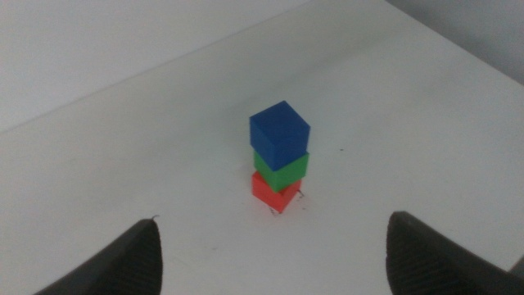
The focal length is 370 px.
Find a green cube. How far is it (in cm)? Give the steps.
Position in the image: (279, 179)
Edge pixels: (258, 171), (305, 172)
Apparent size = √((305 − 258)² + (172 − 171)²) = 47 px
Real size ≈ 6.1 cm
Distance from the camera = focal length × real size ÷ apparent size = 370 × 6.1 ÷ 47 = 48.0 cm
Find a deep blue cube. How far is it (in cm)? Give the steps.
Position in the image: (279, 127)
Edge pixels: (266, 109), (293, 159)
Apparent size = √((293 − 266)² + (159 − 109)²) = 57 px
Real size ≈ 6.7 cm
Distance from the camera = focal length × real size ÷ apparent size = 370 × 6.7 ÷ 57 = 43.5 cm
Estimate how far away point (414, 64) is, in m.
0.711
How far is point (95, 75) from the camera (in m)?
0.642
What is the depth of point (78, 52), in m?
0.596
